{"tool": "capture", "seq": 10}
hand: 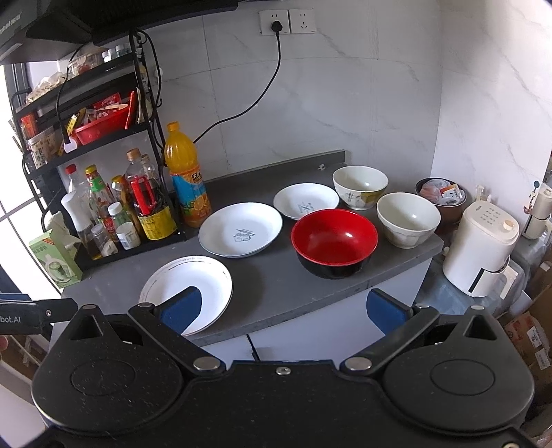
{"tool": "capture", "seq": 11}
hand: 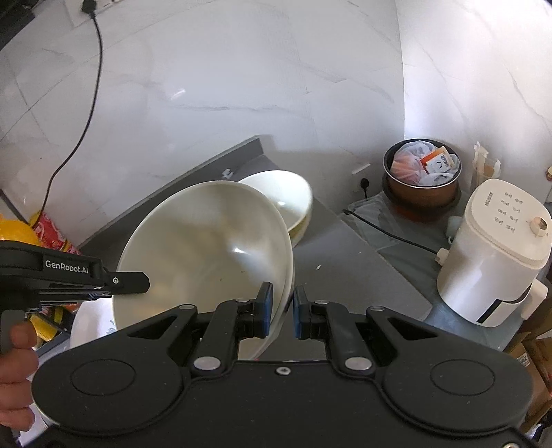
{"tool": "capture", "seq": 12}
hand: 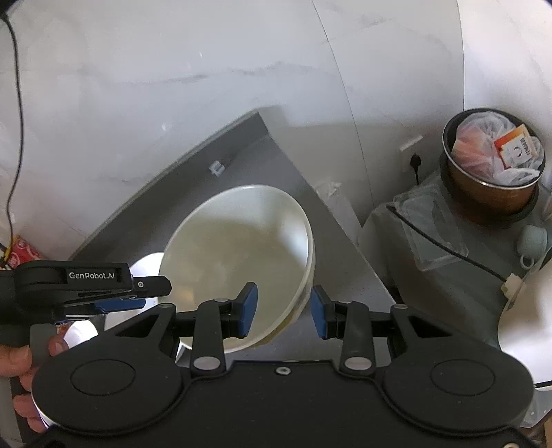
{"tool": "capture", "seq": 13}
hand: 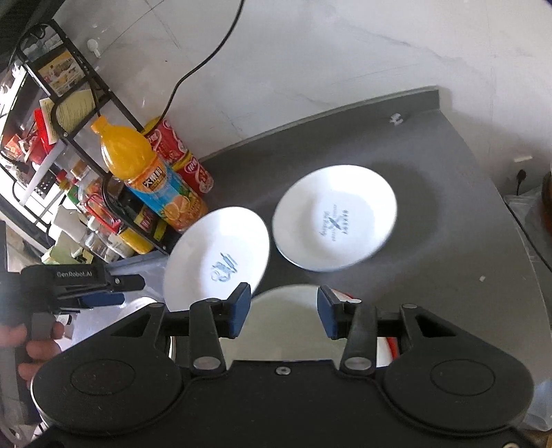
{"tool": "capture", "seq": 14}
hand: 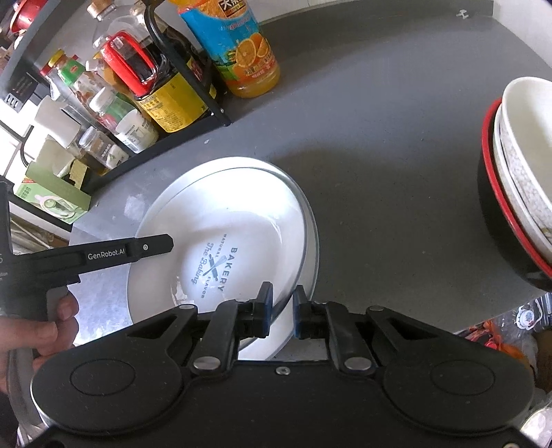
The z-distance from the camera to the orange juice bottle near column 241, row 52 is 0.259 m.
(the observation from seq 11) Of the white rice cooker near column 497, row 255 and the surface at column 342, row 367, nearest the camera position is the surface at column 342, row 367.
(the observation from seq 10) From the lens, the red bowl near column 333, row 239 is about 0.542 m away.
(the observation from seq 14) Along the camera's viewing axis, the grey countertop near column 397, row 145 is 0.234 m out.
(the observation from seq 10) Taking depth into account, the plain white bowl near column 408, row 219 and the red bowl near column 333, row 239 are 0.208 m apart.
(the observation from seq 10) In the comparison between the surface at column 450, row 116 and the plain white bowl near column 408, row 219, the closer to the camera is the plain white bowl near column 408, row 219.
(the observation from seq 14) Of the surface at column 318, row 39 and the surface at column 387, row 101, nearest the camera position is the surface at column 387, row 101.
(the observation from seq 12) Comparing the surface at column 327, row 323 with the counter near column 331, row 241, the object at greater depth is the counter near column 331, row 241.
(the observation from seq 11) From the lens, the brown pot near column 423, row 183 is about 0.582 m away.
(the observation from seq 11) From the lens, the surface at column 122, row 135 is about 0.419 m away.
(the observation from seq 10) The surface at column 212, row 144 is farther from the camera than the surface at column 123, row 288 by 0.216 m.
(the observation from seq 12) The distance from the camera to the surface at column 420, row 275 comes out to 0.432 m.
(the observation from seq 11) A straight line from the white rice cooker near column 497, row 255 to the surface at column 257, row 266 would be 0.373 m long.
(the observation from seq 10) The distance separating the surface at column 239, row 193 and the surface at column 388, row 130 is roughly 0.637 m.
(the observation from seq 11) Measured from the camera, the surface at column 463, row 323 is 0.439 m away.
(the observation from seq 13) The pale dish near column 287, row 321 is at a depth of 0.231 m.
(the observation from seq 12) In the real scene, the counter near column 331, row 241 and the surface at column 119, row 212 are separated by 0.370 m, point to point.
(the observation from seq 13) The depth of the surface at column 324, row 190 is 0.390 m.
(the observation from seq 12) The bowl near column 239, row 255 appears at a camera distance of 0.208 m.
